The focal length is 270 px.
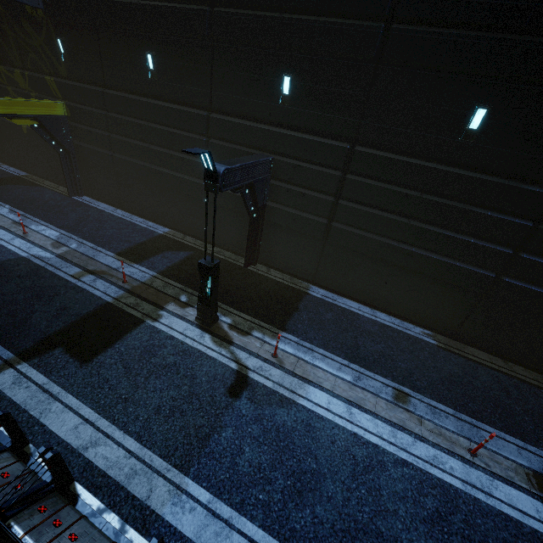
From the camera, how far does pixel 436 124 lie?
8.25m

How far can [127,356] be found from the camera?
7.84m

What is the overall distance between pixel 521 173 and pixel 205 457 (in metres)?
11.4

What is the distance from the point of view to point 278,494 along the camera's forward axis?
224 inches

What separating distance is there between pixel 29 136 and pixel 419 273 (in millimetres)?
22784

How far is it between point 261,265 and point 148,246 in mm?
5516

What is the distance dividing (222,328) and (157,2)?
40.1 ft

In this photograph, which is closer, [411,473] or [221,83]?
[411,473]

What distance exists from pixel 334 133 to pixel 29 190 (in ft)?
58.4

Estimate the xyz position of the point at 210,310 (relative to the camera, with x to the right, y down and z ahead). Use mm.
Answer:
(-1966, 1251, 8797)

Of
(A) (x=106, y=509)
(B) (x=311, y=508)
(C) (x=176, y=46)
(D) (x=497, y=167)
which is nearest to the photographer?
(A) (x=106, y=509)

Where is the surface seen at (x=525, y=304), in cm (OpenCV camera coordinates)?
(854, 110, 912)

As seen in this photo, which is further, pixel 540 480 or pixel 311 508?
pixel 540 480

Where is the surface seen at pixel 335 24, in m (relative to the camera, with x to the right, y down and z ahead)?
(1.91, -7.36, 8.08)

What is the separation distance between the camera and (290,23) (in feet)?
28.0

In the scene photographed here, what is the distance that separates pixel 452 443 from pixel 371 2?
12.2 m

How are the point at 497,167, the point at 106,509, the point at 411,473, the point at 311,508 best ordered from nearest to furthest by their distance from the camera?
the point at 106,509 → the point at 311,508 → the point at 411,473 → the point at 497,167

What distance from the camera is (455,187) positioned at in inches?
337

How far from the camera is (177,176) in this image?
13.0 metres

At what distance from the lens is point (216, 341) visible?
8.84 m

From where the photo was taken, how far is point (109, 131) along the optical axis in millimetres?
13883

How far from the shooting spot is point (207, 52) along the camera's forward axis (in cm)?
1017
